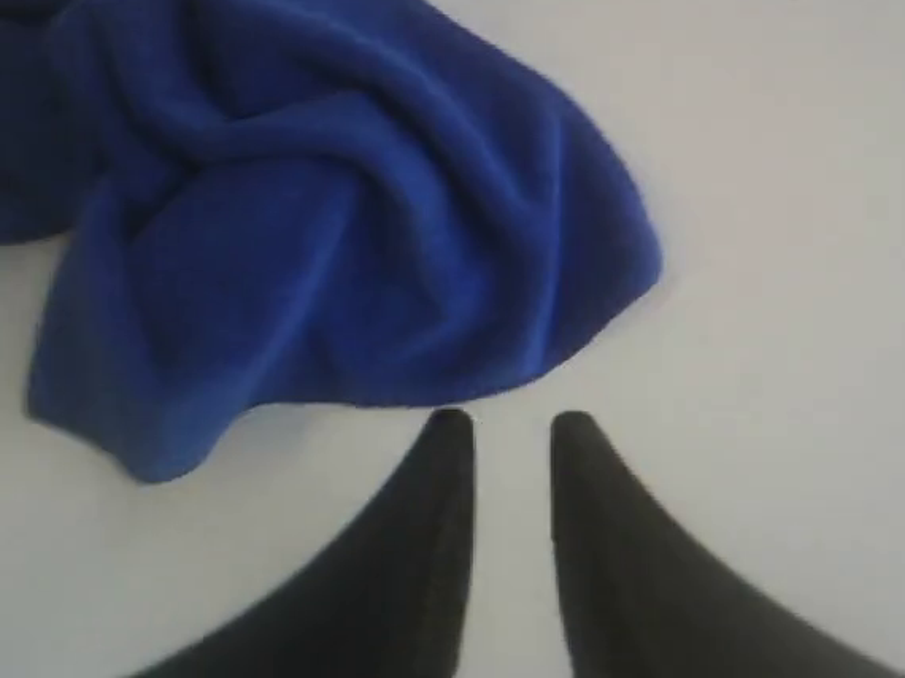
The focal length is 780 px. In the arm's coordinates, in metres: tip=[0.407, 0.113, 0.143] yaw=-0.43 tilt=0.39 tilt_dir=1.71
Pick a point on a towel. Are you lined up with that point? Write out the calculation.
Towel: pixel (351, 219)
Where the gripper would land: (590, 362)
Gap right in the picture ≈ -0.078 m
Gap up in the picture ≈ 0.042 m
Picture right, in the arm's axes = (cos(yaw), sin(yaw)) = (cos(-0.43), sin(-0.43)) = (0.909, -0.417)
Picture up, in the arm's axes = (-sin(yaw), cos(yaw)) = (0.417, 0.909)
Move = gap right × picture right + gap up × picture up = -0.078 × (0.909, -0.417) + 0.042 × (0.417, 0.909) = (-0.053, 0.071) m
New position = tip + move = (0.407, 0.113) + (-0.053, 0.071) = (0.354, 0.184) m
Length of the move = √((-0.053)² + 0.071²) = 0.089 m
Lined up (within 0.02 m)? 0.089 ≥ 0.02, so no
